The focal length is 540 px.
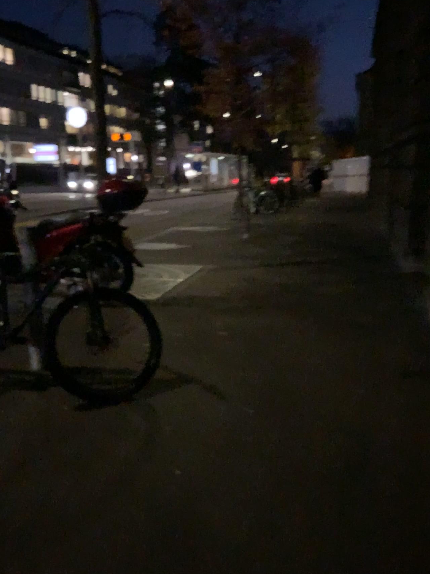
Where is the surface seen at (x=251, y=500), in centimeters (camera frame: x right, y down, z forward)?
(15, 85, 217)

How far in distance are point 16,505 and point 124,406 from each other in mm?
920

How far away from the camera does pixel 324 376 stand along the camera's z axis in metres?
3.40

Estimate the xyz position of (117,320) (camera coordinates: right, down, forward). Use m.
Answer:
(-0.75, 0.26, 4.20)

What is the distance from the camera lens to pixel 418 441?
8.46 feet

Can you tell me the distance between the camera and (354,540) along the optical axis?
193 centimetres

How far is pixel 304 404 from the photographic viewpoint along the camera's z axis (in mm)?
3018

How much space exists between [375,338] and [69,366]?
2244 millimetres

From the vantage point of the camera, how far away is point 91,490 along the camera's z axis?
2.24m

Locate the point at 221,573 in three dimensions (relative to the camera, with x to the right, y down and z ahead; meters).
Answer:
(0.02, 0.94, 1.78)

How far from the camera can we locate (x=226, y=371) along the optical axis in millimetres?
3506

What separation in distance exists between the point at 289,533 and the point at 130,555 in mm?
573

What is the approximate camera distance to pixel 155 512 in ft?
6.85

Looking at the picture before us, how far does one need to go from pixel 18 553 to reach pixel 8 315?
1.80m

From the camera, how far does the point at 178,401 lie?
121 inches

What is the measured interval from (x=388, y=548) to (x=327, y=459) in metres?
0.58

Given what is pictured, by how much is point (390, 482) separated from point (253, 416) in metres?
0.82

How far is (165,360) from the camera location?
146 inches
